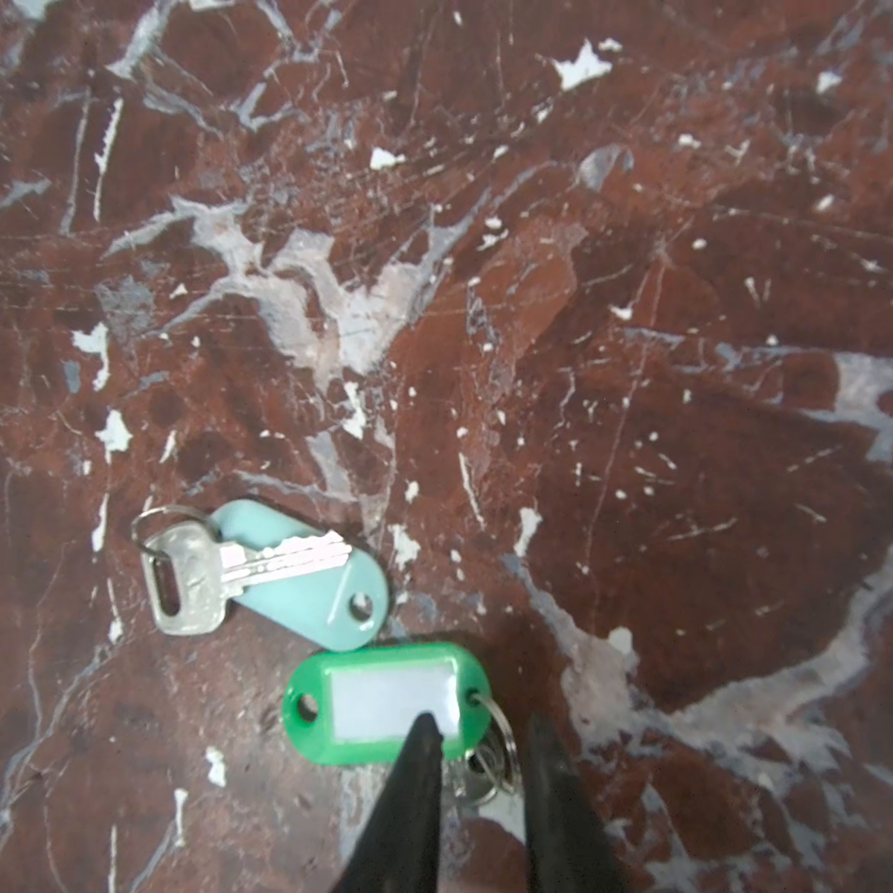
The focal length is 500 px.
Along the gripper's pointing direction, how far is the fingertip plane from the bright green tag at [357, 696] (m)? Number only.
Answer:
0.015
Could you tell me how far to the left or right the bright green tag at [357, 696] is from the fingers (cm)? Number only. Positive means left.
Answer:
2.5
